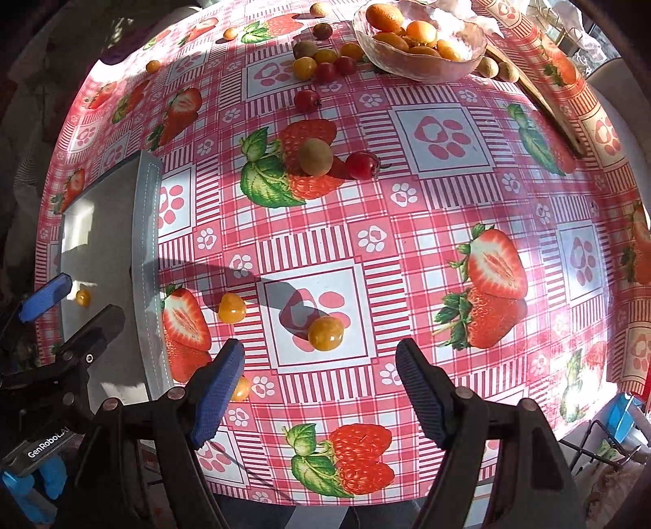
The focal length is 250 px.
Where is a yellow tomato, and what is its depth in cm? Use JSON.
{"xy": [231, 311], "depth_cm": 16.8}
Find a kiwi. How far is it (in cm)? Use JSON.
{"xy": [315, 153], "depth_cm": 15.7}
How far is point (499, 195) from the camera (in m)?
0.153
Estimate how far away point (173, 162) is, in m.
0.207
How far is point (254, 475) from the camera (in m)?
0.175
